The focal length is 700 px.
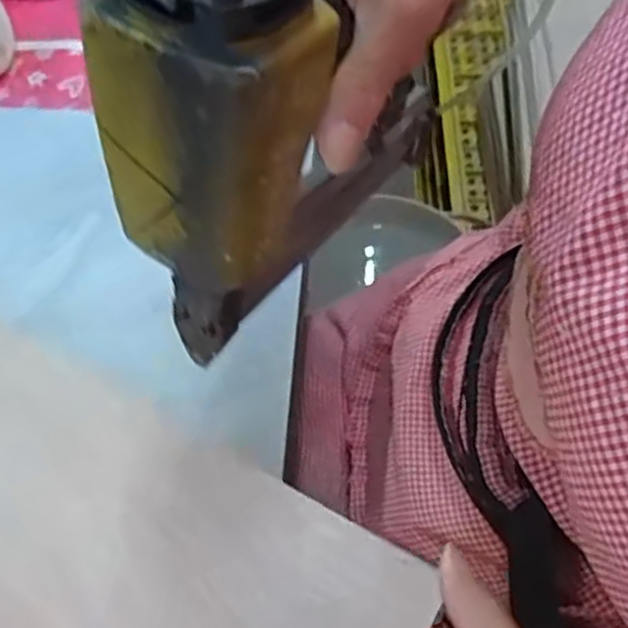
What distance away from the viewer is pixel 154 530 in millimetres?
303

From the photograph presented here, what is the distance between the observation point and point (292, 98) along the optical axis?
0.217 metres

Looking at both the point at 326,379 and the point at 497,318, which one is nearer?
the point at 497,318

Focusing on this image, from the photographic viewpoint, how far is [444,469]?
1.376 ft

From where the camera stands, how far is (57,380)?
38.0 centimetres

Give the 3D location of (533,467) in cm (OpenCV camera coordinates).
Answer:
(10.2, 7.2, 31.4)

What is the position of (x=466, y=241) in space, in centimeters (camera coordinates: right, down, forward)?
(12.2, -5.4, 56.1)

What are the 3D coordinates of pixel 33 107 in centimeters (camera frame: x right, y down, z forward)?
(-21.5, -15.5, 56.7)

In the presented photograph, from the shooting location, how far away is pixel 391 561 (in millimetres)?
294

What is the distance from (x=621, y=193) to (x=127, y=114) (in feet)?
0.498

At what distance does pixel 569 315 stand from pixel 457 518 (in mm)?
205

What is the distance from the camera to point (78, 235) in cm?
50.1

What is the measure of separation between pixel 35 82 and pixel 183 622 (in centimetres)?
47.4

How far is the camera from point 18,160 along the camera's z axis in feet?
1.765

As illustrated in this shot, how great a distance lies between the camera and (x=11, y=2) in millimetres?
653

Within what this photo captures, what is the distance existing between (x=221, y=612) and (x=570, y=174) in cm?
22.1

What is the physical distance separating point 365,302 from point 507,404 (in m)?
0.263

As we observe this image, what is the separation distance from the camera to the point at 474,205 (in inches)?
39.36

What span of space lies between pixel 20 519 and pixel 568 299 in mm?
258
